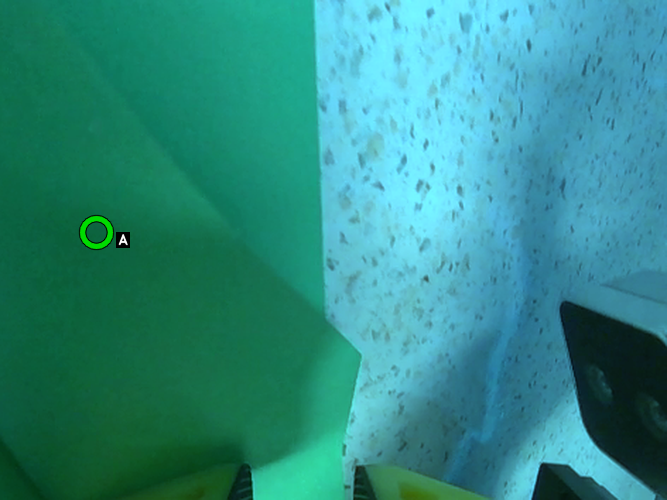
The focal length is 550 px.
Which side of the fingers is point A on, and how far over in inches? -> Left by 0.9 in
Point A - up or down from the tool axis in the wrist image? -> Up
